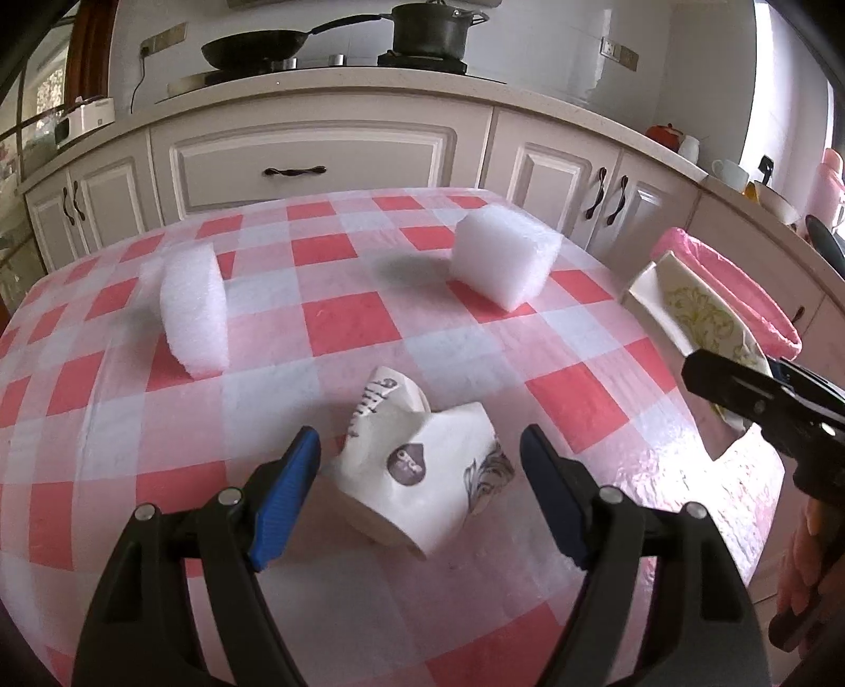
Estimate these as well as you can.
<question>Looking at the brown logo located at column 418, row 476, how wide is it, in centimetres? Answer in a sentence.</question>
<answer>The width of the brown logo located at column 418, row 476 is 1.2 cm.</answer>
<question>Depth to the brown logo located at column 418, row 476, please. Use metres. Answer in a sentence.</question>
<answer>The brown logo located at column 418, row 476 appears at a camera distance of 0.093 m.</answer>
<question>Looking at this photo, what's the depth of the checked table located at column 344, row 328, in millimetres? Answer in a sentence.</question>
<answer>The checked table located at column 344, row 328 is at a depth of 207 mm.</answer>
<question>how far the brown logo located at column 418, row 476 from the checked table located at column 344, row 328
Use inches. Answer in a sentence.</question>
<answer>In the real scene, the brown logo located at column 418, row 476 and the checked table located at column 344, row 328 are separated by 5.3 in, point to point.</answer>
